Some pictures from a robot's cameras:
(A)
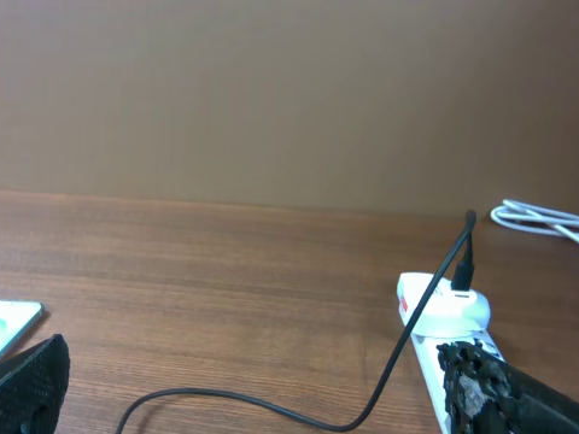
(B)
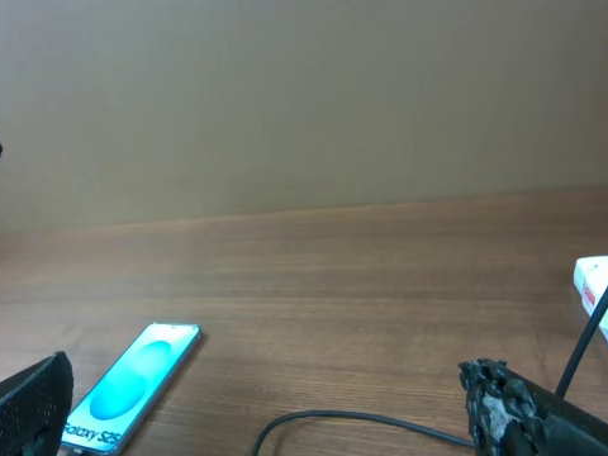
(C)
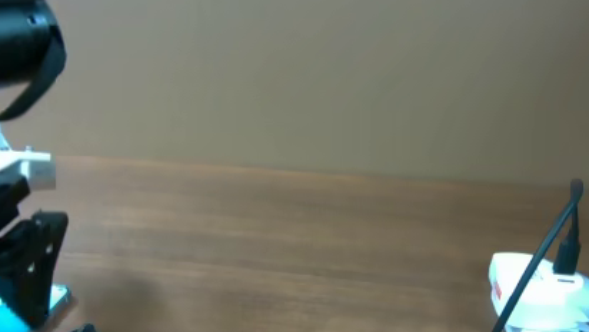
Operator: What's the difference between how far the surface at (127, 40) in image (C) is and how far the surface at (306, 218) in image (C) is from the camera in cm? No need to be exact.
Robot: It's 9 cm farther away.
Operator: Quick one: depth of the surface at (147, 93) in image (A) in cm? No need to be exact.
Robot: Approximately 57 cm.
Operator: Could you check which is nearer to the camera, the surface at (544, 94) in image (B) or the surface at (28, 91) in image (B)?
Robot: Going with the surface at (544, 94) in image (B).
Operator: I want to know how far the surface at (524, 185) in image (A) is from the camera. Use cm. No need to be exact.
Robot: About 63 cm.
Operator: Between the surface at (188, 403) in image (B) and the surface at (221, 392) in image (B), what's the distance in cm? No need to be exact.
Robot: 3 cm
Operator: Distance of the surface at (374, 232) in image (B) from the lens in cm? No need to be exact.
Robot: Its depth is about 55 cm.
